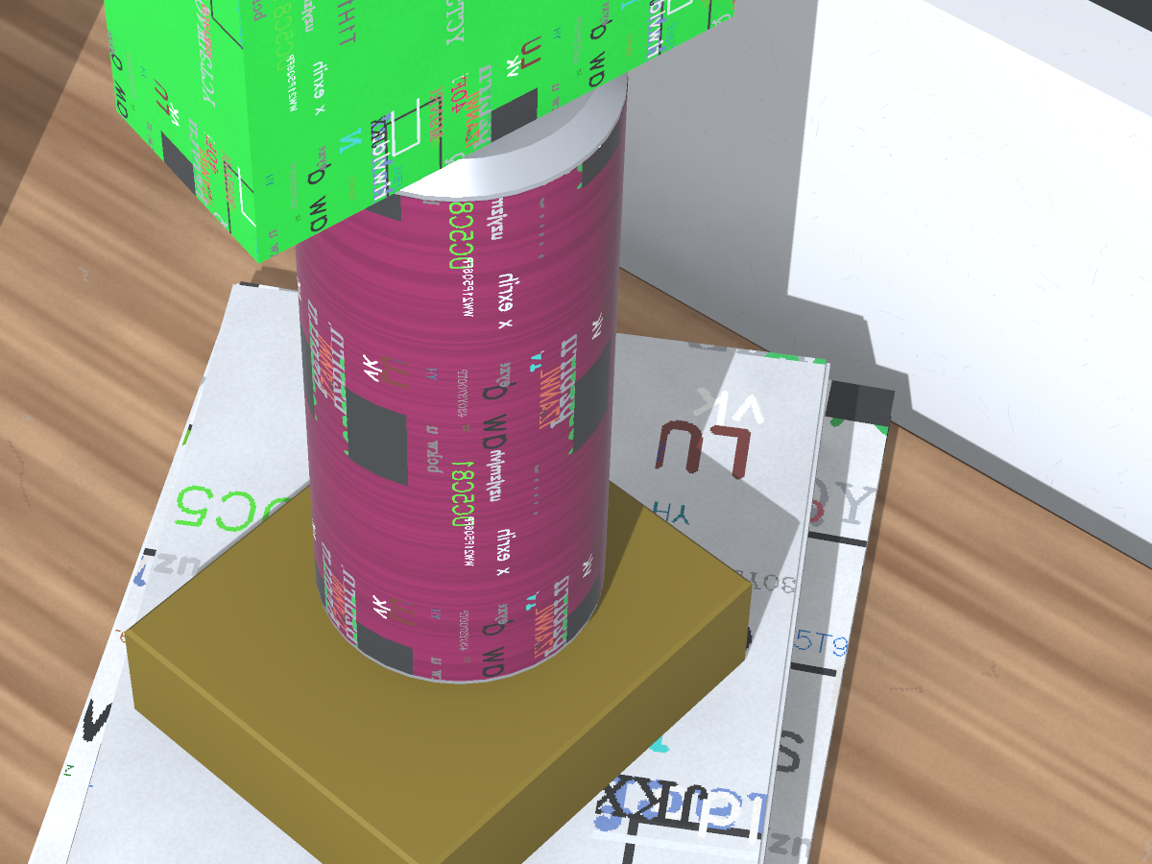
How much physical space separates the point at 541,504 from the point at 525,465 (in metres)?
0.013

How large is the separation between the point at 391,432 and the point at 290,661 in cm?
7.5

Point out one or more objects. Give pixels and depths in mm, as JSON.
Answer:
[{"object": "can", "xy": [468, 399], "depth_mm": 544}]

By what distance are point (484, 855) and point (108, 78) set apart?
26.4 centimetres

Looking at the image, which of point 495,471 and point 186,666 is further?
point 186,666

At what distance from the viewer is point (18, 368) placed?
0.734 metres

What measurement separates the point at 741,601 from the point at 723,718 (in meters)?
0.025

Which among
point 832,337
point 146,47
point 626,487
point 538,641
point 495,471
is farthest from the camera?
point 832,337

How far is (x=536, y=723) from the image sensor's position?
60.5cm

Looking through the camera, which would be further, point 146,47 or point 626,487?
point 626,487

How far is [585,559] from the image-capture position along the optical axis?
0.597 metres

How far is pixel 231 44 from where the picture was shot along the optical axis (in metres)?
0.461

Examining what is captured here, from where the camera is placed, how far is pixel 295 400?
2.247 ft

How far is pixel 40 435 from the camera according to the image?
722 mm

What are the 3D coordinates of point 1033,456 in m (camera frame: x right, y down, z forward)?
(0.098, 0.005, 0.728)

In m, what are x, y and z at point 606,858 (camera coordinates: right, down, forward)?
(0.006, 0.078, 0.618)

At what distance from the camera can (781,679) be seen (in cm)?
64.4

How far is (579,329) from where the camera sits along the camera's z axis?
0.544m
